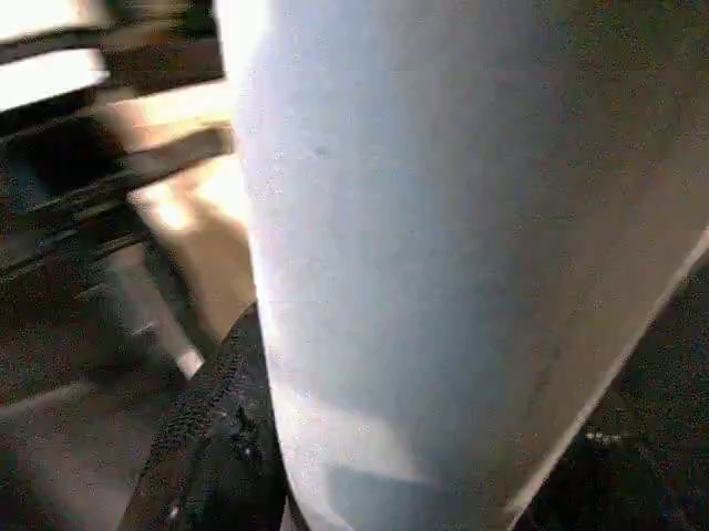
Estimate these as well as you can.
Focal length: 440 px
At what distance from the camera does the tube near (443,253) appear (mm)? Roughly is fine. Answer in JSON. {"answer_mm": 45}
